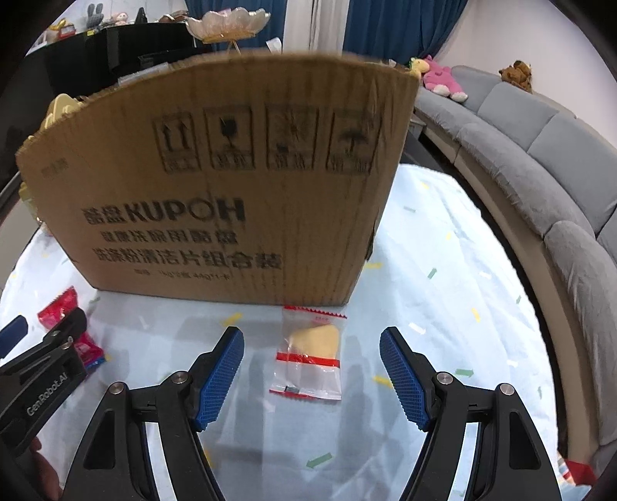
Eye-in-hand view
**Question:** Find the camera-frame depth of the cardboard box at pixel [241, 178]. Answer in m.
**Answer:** Around 0.083 metres

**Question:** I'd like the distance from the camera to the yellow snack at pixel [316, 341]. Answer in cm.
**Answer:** Around 14.4 centimetres

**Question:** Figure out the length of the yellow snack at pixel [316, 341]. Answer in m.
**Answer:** Around 0.031 metres

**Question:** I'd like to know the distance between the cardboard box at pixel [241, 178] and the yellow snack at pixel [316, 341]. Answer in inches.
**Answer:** Around 4.1 inches

